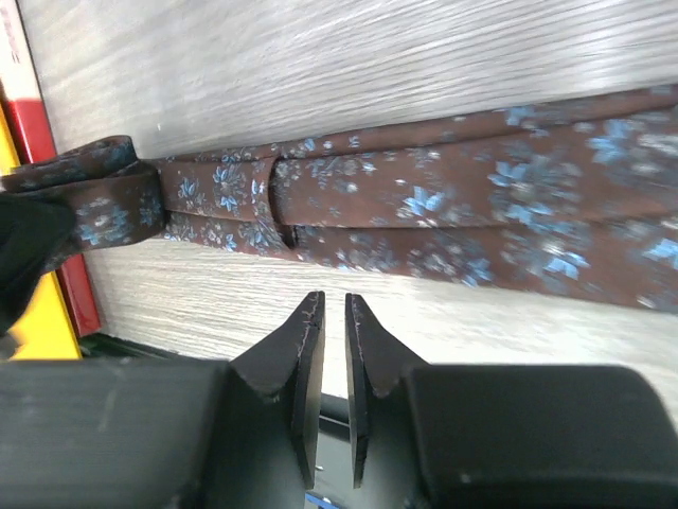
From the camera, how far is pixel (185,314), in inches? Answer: I'd say 12.4in.
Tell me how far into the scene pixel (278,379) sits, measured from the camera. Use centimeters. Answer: Estimated at 7.3cm.
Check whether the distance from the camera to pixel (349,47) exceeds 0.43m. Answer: nope
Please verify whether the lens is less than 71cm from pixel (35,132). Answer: yep
